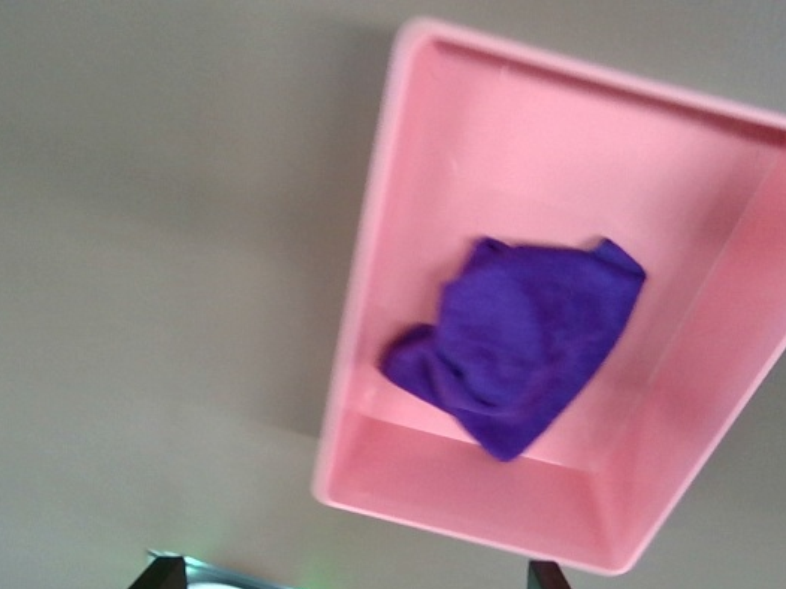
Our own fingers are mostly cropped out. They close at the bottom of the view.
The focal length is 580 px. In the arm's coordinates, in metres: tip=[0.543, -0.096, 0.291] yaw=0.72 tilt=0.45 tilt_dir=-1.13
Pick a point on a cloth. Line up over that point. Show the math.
Cloth: at (532, 317)
Spot straight below the gripper: (434, 231)
Offset right in the picture ≈ 0.071 m
Offset up in the picture ≈ -0.046 m
Picture right, in the arm's axes = (cos(yaw), sin(yaw)) = (cos(0.72), sin(0.72)) = (0.752, 0.659)
Picture up, in the arm's axes = (-sin(yaw), cos(yaw)) = (-0.659, 0.752)
Move = offset right × picture right + offset up × picture up = 0.071 × (0.752, 0.659) + (-0.046) × (-0.659, 0.752) = (0.084, 0.012) m
Goal = tip + move = (0.543, -0.096) + (0.084, 0.012) = (0.627, -0.084) m
Distance to move = √(0.084² + 0.012²) = 0.085 m
Already lined up (within 0.02 m)? 0.085 ≥ 0.02, so no
